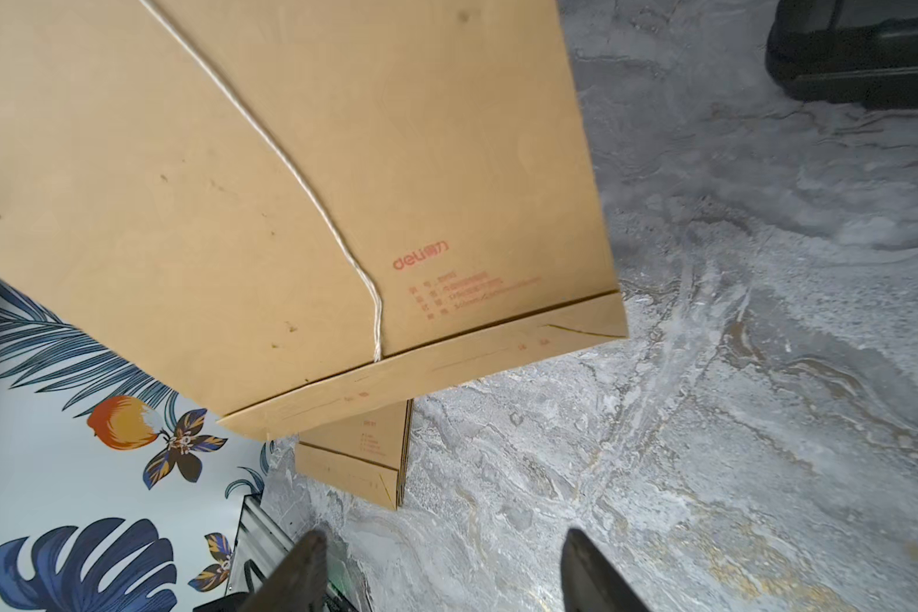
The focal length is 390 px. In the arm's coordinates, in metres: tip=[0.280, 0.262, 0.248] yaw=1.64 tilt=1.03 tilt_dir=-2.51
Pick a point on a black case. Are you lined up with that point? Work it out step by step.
Black case: at (879, 47)
Spot straight below the gripper: (685, 510)
Offset right in the image ~ 0.141 m
Offset up in the image ~ 0.215 m
Image right, in the arm's axes = (cos(yaw), sin(yaw)) = (cos(1.64), sin(1.64)) = (-0.069, 0.998)
Image up, in the arm's axes = (-sin(yaw), cos(yaw)) = (-0.998, -0.069)
Move = offset right * image right + offset up * image up = 0.141 * (-0.069, 0.998) + 0.215 * (-0.998, -0.069) = (-0.224, 0.126) m
Target = tip + move = (0.280, 0.262) + (-0.224, 0.126) = (0.056, 0.388) m
Distance to move = sqrt((-0.224)**2 + 0.126**2) = 0.257 m
Lined up (within 0.02 m)? 0.257 >= 0.02, so no
